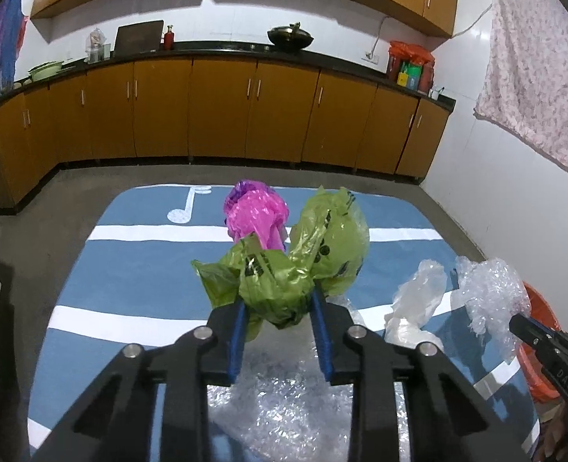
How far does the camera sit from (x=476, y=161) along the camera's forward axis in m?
1.277

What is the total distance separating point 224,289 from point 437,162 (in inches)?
84.26

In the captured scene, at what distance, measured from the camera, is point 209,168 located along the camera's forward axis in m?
1.491

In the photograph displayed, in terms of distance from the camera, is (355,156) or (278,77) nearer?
(278,77)

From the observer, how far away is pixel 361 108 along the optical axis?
4.578ft

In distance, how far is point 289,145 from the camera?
1513mm

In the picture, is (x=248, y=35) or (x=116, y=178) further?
(x=248, y=35)

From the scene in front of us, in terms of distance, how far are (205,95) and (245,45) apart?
1.720 feet

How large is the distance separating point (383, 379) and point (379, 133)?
70.09 inches

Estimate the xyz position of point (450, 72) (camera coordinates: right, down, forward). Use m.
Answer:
(1.417, -1.342, 1.319)

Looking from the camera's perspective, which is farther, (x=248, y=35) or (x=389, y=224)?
(x=248, y=35)

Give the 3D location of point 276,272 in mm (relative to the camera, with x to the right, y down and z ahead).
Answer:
(-3, 18, 103)

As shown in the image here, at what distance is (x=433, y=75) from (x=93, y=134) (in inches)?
109.01

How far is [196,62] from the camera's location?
1.053 m

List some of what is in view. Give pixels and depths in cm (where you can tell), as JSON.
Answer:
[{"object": "pink bag", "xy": [256, 216], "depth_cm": 24.0}, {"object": "clear plastic bag", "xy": [418, 295]}, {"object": "green paw-print bag", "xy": [282, 283], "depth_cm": 10.1}]

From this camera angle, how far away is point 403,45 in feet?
4.662

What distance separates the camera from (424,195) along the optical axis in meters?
1.786

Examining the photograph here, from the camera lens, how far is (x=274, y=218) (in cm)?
25.4
